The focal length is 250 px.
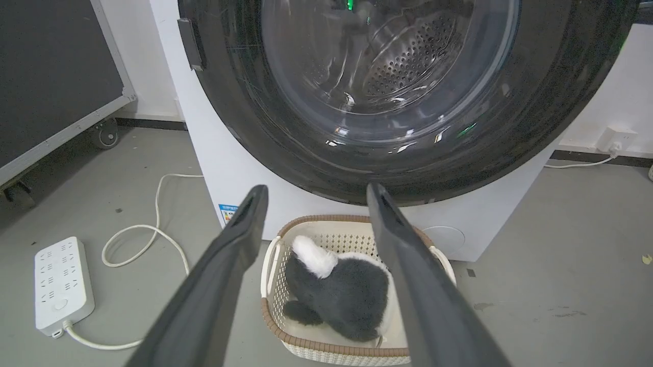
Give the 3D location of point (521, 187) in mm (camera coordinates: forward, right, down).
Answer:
(422, 343, 16)

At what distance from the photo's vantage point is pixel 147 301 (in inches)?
20.51

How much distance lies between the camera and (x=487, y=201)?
449mm

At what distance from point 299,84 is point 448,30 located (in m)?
0.23

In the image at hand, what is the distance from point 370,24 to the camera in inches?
13.63

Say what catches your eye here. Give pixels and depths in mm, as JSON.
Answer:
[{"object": "washing machine door", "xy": [541, 112], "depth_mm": 311}]

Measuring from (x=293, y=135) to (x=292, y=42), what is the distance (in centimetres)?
13.5

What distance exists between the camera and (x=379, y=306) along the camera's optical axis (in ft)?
1.35

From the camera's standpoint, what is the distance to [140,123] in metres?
1.13

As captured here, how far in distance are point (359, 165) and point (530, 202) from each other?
71.3 centimetres

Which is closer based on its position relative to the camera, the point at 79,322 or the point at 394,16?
the point at 394,16

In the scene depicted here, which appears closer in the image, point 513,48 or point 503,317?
point 513,48

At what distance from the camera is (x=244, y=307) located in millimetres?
512

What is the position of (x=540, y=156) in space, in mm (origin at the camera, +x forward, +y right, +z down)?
(379, 341, -35)

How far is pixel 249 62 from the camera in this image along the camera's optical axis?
0.34m

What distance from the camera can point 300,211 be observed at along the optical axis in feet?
1.73

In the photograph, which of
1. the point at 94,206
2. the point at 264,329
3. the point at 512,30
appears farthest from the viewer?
the point at 94,206

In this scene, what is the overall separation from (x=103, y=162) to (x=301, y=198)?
91.3 cm
